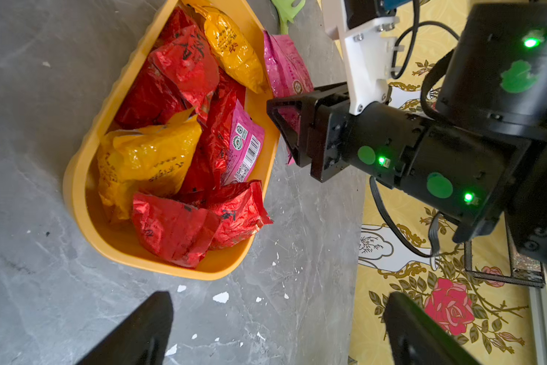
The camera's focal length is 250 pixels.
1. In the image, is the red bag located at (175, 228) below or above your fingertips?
above
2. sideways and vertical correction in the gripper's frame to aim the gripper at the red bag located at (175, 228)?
6.5 cm to the left / 2.0 cm down
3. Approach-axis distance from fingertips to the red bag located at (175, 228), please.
around 6.6 cm
